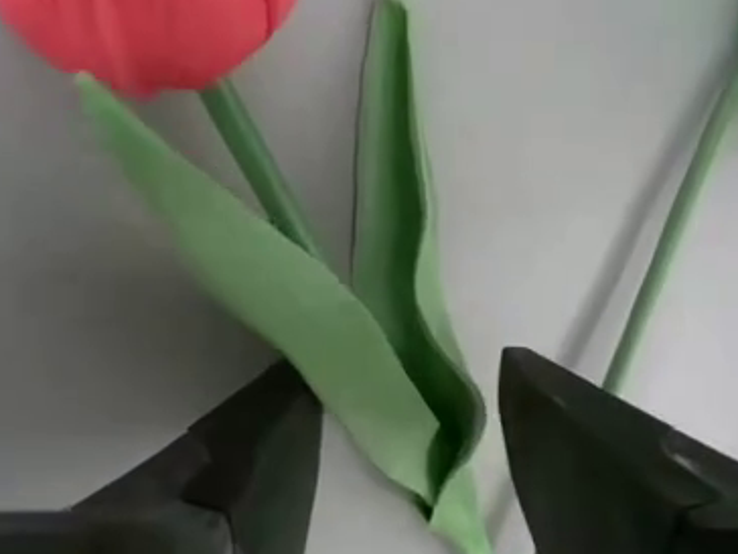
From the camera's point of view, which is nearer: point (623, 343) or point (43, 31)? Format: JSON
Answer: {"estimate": "point (43, 31)"}
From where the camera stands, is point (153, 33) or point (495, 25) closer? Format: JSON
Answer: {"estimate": "point (153, 33)"}
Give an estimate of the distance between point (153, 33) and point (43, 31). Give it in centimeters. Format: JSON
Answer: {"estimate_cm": 1.0}
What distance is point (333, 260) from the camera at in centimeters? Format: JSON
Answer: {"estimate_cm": 9.9}
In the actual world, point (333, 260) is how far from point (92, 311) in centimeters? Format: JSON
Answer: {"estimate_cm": 3.5}
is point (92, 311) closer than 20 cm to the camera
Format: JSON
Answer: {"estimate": true}
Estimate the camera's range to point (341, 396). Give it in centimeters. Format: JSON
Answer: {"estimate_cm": 9.7}
